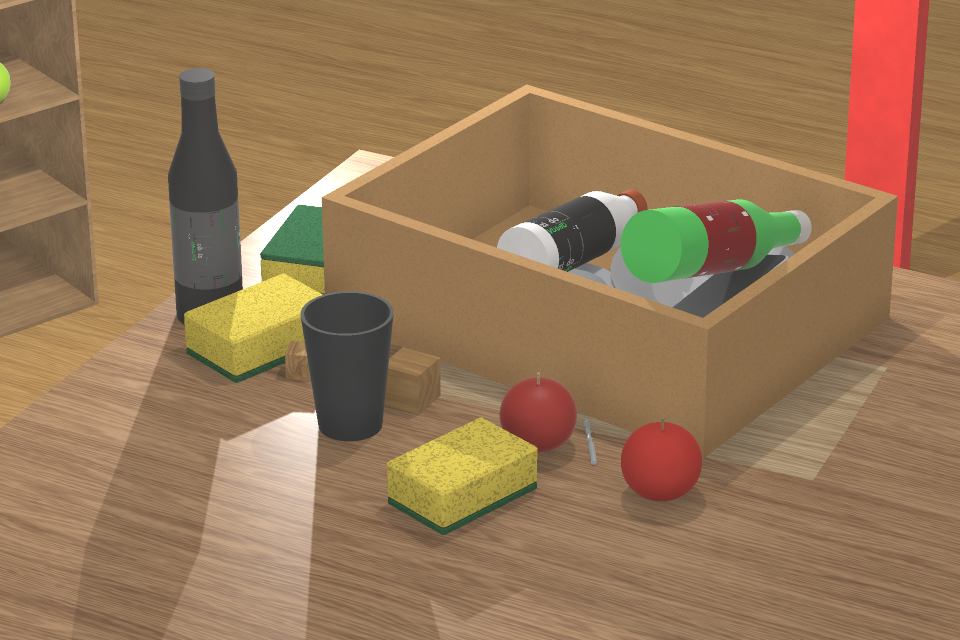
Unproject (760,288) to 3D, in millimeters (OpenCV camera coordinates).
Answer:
(229, -26, 2357)

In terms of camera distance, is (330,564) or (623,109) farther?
(623,109)

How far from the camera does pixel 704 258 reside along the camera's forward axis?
7.794ft

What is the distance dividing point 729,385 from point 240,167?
7.512 ft

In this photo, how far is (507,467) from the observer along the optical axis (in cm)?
227.8

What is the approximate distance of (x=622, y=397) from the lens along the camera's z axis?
238.3 centimetres

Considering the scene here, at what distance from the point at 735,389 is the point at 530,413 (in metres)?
0.173

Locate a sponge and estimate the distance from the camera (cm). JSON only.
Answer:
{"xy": [462, 475], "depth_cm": 225.9}

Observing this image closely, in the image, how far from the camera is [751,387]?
2387 millimetres

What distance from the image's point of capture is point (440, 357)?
8.190 feet

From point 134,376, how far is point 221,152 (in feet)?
0.678

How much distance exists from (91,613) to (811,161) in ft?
8.439

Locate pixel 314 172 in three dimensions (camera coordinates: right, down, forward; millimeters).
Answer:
(-259, -231, 4532)

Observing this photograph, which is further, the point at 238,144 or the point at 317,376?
the point at 238,144

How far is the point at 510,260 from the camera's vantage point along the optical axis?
240.3 centimetres

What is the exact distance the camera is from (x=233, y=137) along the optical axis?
4.648 m

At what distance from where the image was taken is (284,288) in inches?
99.63
